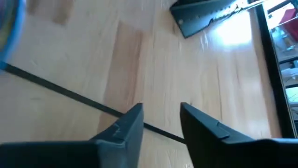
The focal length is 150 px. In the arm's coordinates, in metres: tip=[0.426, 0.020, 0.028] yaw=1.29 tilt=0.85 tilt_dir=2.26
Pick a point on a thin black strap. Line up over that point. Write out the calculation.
Thin black strap: pixel (55, 87)
Spot straight below the gripper: (134, 115)
Offset right in the picture: about -0.069 m
Offset up in the picture: about 0.016 m
Picture right, in the arm's axes = (cos(yaw), sin(yaw)) = (cos(1.29), sin(1.29)) = (0.277, 0.961)
Picture up, in the arm's axes = (-sin(yaw), cos(yaw)) = (-0.961, 0.277)
Move = offset right * picture right + offset up * picture up = -0.069 * (0.277, 0.961) + 0.016 * (-0.961, 0.277) = (-0.034, -0.062) m
Goal = tip + move = (0.426, 0.020) + (-0.034, -0.062) = (0.392, -0.042) m
Distance to move = sqrt((-0.034)^2 + (-0.062)^2) = 0.071 m
Lined up before moving (within 0.02 m)? 0.071 >= 0.02, so no
